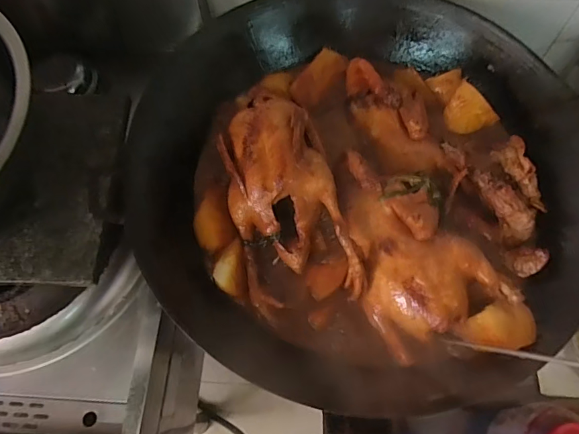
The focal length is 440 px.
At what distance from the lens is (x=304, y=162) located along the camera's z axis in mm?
589

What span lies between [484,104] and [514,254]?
0.811 ft

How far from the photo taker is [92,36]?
0.888 metres

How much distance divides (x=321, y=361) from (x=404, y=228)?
0.212 m

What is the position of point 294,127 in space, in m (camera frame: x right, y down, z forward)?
(0.008, -0.124, 0.606)

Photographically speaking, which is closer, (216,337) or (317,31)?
(216,337)

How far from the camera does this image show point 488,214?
2.067 feet

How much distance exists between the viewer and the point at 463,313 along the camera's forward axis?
1.728 feet

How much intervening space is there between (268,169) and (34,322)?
0.404 m

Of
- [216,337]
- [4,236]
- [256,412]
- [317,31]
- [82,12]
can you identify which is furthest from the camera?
[256,412]

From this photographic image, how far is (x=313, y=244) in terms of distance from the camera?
0.623 m

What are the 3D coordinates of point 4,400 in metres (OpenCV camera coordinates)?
(-0.418, 0.269, 0.640)

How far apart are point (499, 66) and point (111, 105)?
2.074 ft

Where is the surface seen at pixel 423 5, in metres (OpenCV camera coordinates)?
(0.230, -0.362, 0.749)

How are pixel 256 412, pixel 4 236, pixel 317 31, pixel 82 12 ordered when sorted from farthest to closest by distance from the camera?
pixel 256 412
pixel 82 12
pixel 317 31
pixel 4 236

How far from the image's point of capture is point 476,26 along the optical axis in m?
0.728

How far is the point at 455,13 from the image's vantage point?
738 mm

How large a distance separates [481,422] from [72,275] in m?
1.049

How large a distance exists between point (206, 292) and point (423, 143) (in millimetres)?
389

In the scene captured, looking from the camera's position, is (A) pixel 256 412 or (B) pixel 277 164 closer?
(B) pixel 277 164

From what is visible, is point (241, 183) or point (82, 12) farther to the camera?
point (82, 12)

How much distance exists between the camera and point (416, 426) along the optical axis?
1.180 m

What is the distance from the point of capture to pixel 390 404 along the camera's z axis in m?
0.465
